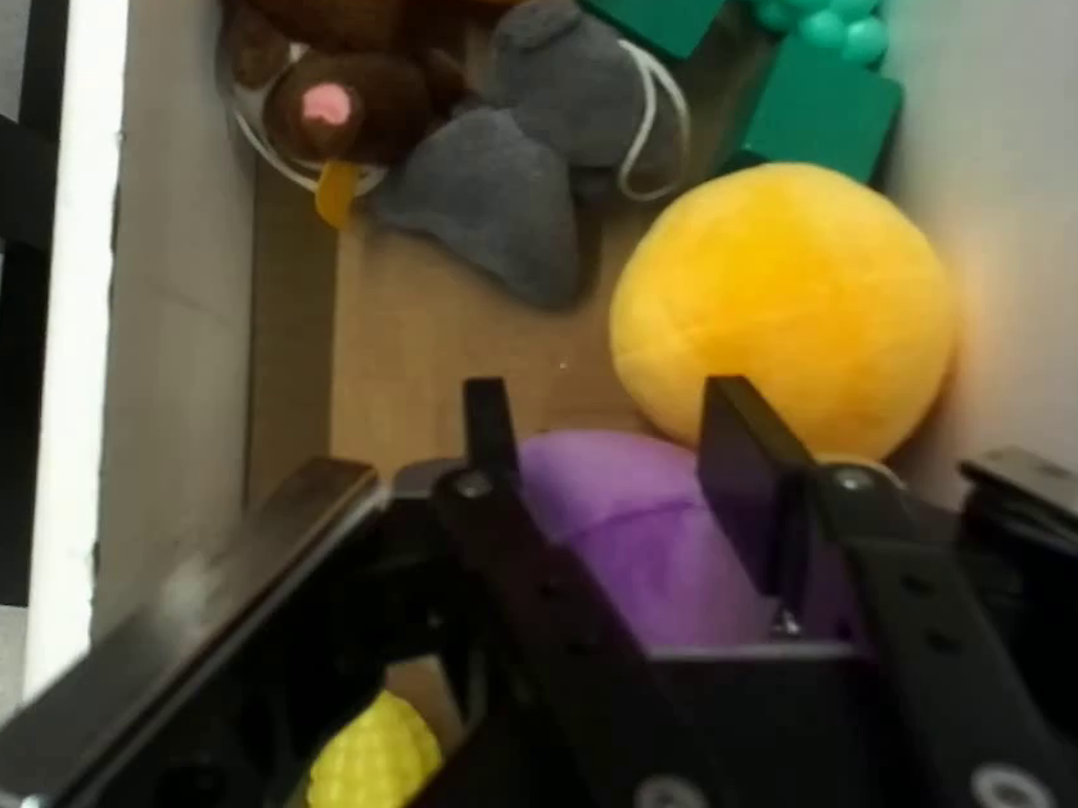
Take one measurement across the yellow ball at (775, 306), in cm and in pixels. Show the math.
True size ≈ 6.7 cm
Opposite edges: (614, 291), (961, 325)
Size in the image = √((961 − 614)² + (325 − 291)²) = 349 px
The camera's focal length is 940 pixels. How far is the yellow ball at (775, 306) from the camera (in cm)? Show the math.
Depth = focal length × true size / size in the image = 940 × 6.7 / 349 = 18.0 cm
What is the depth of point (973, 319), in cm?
18.0
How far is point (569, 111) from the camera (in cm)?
20.4
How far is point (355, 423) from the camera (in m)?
0.232
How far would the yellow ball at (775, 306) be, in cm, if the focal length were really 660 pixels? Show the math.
Depth = focal length × true size / size in the image = 660 × 6.7 / 349 = 12.7 cm
